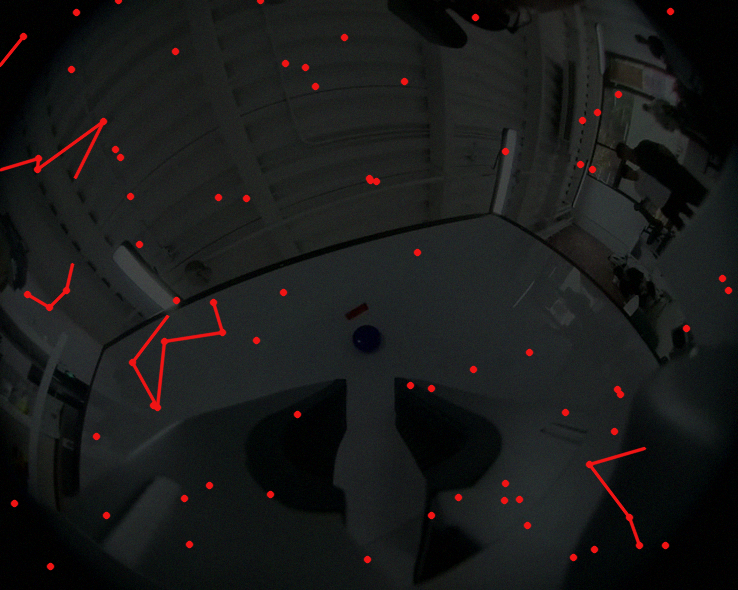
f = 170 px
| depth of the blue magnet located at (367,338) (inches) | 6.8 |
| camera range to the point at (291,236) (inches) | 53.6 |
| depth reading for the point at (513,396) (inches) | 4.8 |
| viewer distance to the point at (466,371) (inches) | 5.7 |
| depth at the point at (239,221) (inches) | 43.9 |
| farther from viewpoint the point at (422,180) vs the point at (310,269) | point at (422,180) |
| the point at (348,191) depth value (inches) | 51.5 |
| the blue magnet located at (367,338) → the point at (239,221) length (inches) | 60.0 |
